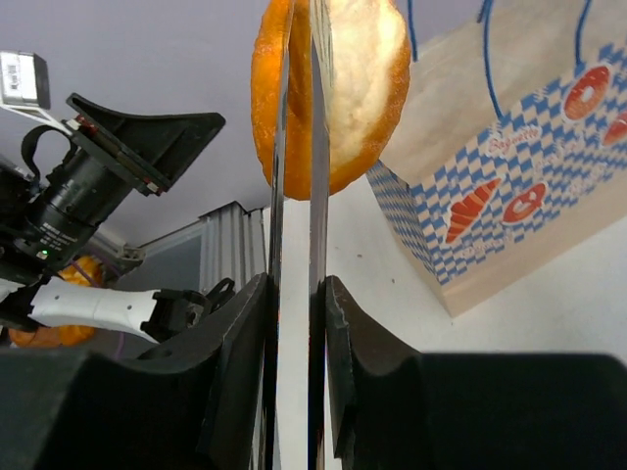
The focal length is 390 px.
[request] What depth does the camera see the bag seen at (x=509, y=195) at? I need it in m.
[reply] 0.361 metres
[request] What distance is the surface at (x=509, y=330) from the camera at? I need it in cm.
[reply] 47.3 centimetres
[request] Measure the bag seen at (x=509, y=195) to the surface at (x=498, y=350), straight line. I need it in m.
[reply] 0.210 metres
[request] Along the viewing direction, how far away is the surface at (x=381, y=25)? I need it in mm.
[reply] 174 millimetres
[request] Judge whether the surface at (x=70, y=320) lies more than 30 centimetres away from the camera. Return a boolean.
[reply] True
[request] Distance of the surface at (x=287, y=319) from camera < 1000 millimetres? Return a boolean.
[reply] True
